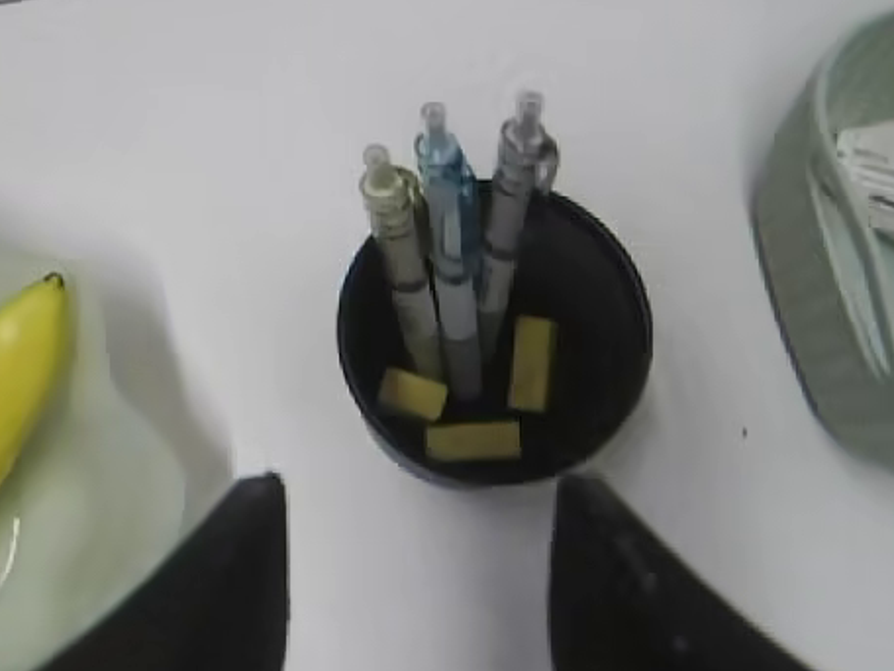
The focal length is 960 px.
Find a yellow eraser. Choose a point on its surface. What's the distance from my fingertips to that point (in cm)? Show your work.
Where the fingertips would meet: at (416, 537), depth ~ 12.0 cm
Yellow eraser: at (457, 440), depth ~ 31.5 cm
Forward = object depth - fingertip depth = 31.5 - 12.0 = 19.5 cm
Right of the fingertips ~ 1.7 cm
Down from the fingertips ~ 2.0 cm
Straight-line distance = sqrt(forward**2 + right**2 + down**2) = sqrt(19.5**2 + 1.7**2 + 2.0**2) = 19.7 cm
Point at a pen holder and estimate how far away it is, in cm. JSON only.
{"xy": [579, 281], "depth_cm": 28.2}
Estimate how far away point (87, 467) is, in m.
0.313
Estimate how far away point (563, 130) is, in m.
0.373
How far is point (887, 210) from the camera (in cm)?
33.6
